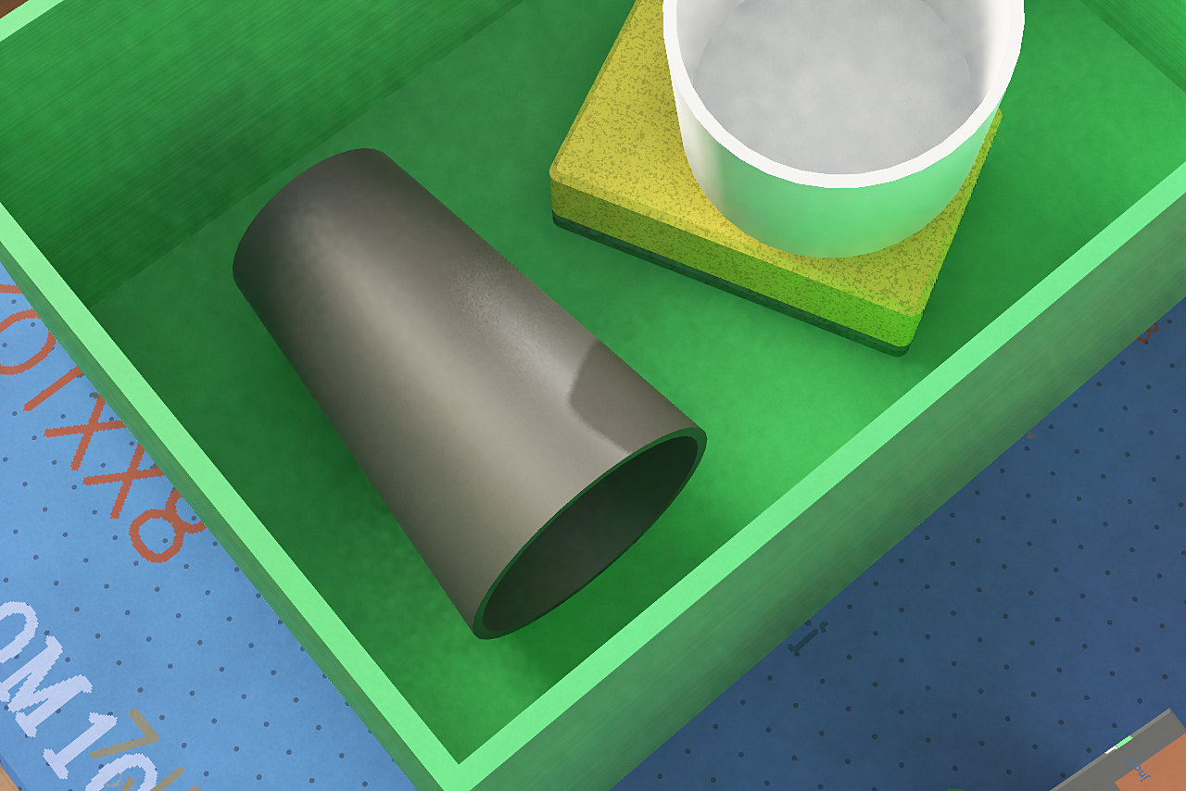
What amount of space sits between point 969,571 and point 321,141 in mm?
219

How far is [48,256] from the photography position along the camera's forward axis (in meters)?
0.47

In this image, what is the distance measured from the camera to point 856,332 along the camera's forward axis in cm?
48.7

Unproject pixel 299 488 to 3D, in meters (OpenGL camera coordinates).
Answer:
(-0.078, -0.025, -0.478)

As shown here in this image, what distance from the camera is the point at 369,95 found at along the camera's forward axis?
20.34 inches

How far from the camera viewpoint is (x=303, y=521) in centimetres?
47.4

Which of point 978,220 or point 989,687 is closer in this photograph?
point 989,687

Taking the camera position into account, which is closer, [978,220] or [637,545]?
[637,545]

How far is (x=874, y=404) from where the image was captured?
1.591 ft

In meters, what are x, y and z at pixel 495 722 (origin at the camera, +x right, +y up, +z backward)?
(-0.025, -0.083, -0.453)

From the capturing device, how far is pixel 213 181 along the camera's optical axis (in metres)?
0.49

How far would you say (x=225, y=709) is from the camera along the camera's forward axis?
458mm

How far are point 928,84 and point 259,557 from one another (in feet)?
0.74

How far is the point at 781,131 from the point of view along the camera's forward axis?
47.0 centimetres

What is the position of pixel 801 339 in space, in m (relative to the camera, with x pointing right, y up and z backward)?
(0.057, 0.015, -0.493)

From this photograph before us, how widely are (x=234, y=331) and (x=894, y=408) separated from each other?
0.21 meters

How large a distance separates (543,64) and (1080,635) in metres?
0.22

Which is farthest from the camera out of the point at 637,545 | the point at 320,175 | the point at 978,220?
the point at 978,220

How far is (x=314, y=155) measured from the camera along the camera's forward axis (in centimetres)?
51.7

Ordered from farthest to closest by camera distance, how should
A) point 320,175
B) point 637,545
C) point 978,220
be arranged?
point 978,220 > point 637,545 > point 320,175

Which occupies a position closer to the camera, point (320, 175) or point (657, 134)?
point (320, 175)

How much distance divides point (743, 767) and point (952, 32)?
198mm

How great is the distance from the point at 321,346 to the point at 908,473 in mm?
143
